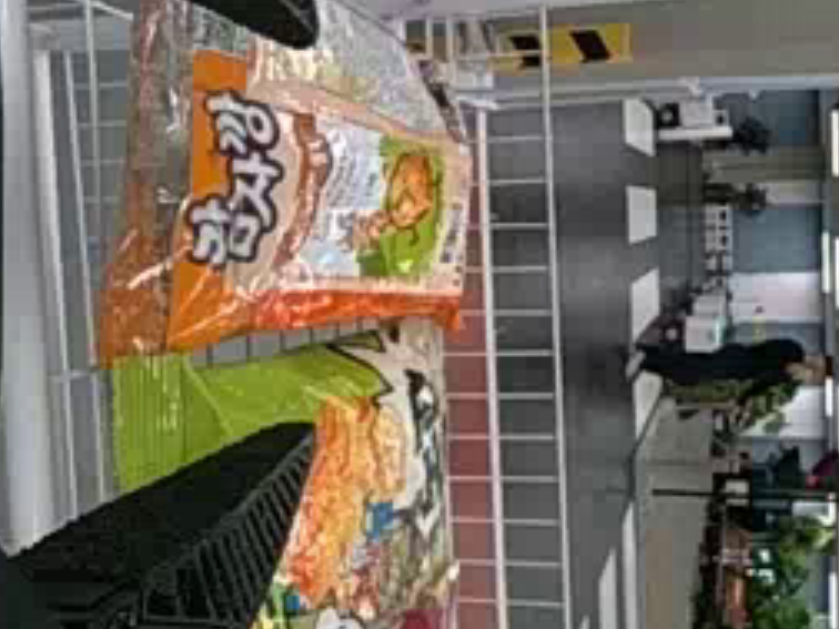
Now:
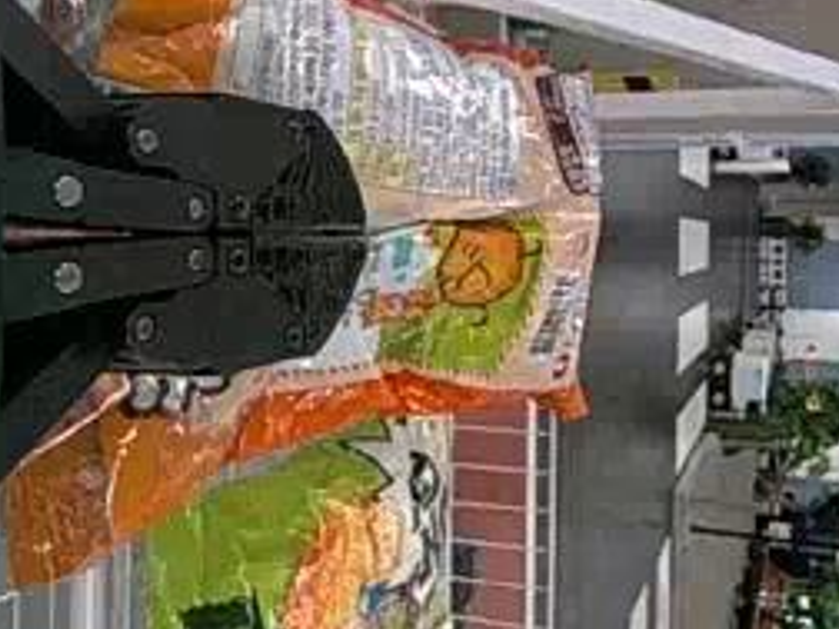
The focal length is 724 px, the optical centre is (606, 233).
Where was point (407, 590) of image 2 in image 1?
[411, 518]
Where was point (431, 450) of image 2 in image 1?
[426, 371]
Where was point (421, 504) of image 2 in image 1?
[422, 422]
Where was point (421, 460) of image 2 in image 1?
[417, 380]
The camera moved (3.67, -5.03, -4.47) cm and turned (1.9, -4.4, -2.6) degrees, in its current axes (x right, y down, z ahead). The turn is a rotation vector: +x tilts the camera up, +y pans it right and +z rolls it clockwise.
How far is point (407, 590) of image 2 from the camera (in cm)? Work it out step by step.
Same point in image 1: (411, 518)
Lens distortion: small
With the camera's turn undone = (411, 518) rotated by (-1.9, 4.4, 2.6) degrees = (454, 533)
Parallax in y = 533 - 590 = -57 px
Pixels from centre = 533 - 233 = 300 px
Depth = (focal length × move down - pixels from centre × move ahead) / parallax = (724 × (-5.03) - 300 × (-4.47)) / (-57) = (-3641.72 - (-1341)) / (-57) = -2300.72 / (-57) = 40.4 cm
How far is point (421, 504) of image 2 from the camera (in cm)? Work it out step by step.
Same point in image 1: (422, 422)
Lens distortion: small
With the camera's turn undone = (422, 422) rotated by (-1.9, 4.4, 2.6) degrees = (470, 437)
Parallax in y = 437 - 504 = -67 px
Pixels from centre = 437 - 233 = 204 px
Depth = (focal length × move down - pixels from centre × move ahead) / parallax = (724 × (-5.03) - 204 × (-4.47)) / (-67) = (-3641.72 - (-911.88)) / (-67) = -2729.84 / (-67) = 40.7 cm
